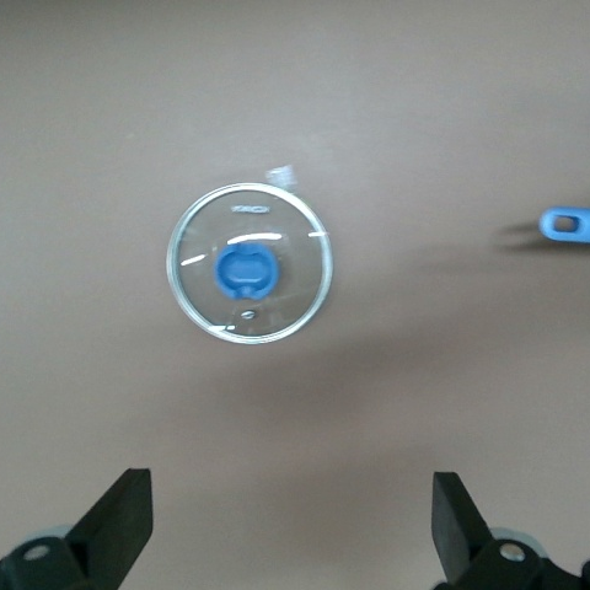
What advance is still needed to bring the fingertips level with the lid near column 250, row 263? In cm, please. Answer in JSON. -> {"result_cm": 32}
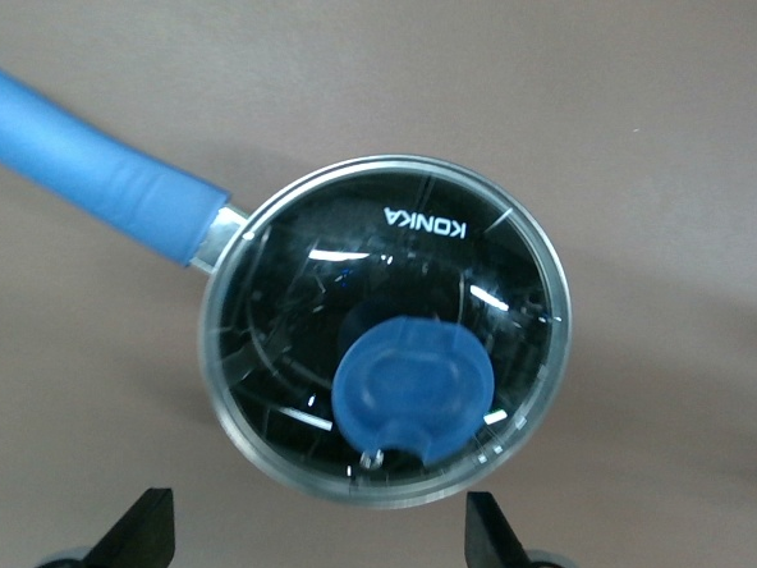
What advance is still needed to bring the fingertips level with the lid near column 452, row 294? In cm, please. Answer in JSON. -> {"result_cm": 6}
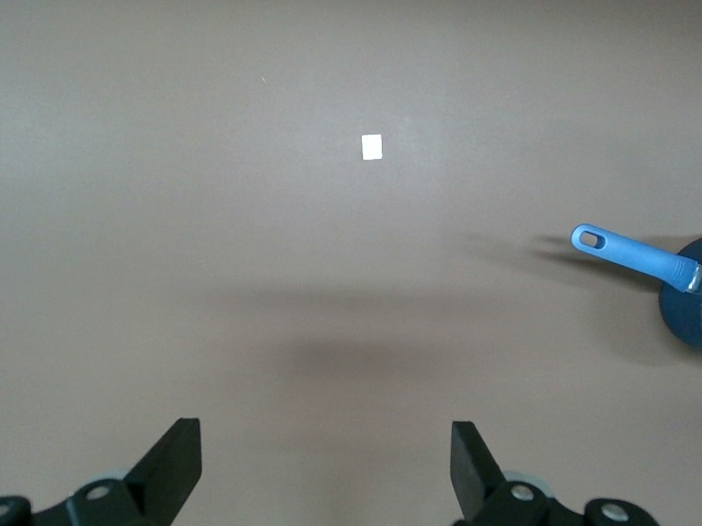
What advance is still needed to bring the fingertips level with the small pale tag near column 372, row 147? In cm, please. Answer in JSON. -> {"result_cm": 40}
